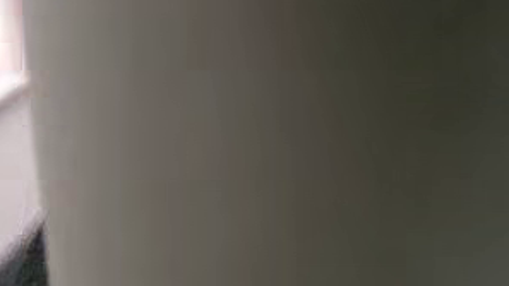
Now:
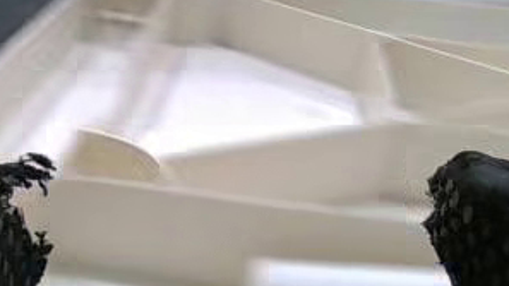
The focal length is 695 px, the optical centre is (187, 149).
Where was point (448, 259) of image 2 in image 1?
on the gripper
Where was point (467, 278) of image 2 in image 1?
on the gripper
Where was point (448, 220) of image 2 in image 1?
on the gripper
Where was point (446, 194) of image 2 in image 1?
on the gripper
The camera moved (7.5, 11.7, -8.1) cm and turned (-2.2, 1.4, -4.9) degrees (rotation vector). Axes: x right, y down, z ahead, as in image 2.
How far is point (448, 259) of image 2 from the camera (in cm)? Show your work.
In image 1: it moves with the camera, so can't triangulate
Estimated depth: about 9.6 cm
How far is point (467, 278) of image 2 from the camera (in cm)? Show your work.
In image 1: it moves with the camera, so can't triangulate
Estimated depth: about 9.1 cm
